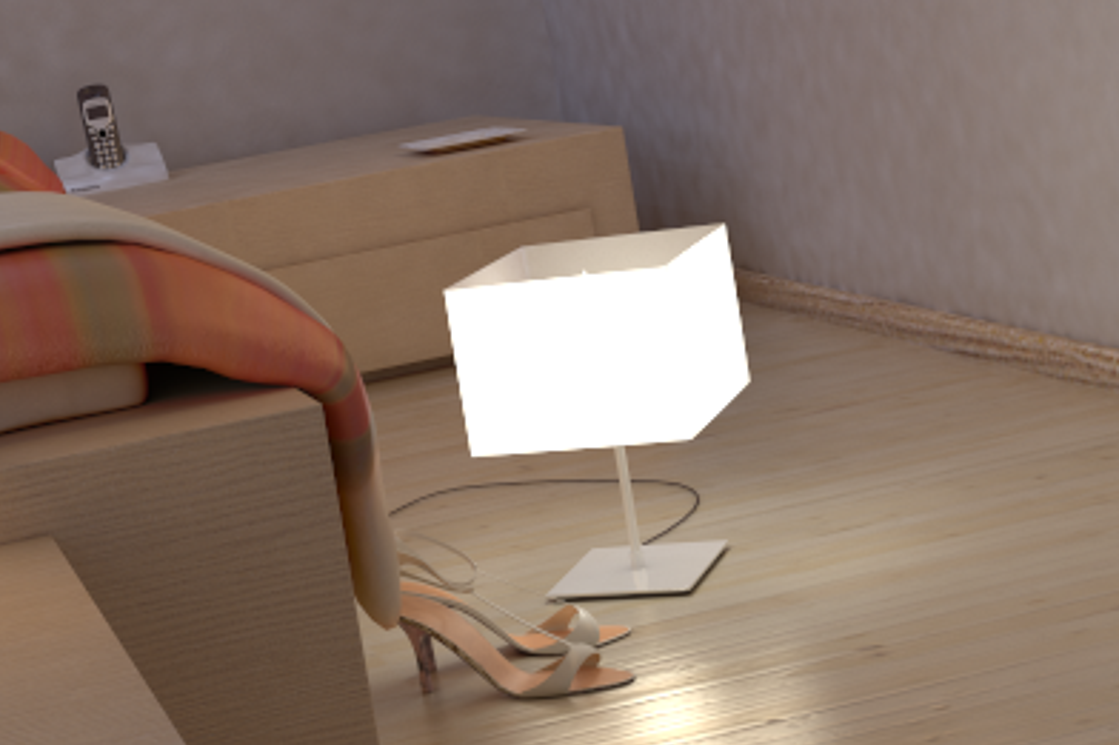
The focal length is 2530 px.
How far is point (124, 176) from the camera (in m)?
4.583
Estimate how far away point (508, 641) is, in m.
2.235
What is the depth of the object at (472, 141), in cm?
418.0
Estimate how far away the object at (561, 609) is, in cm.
237.6
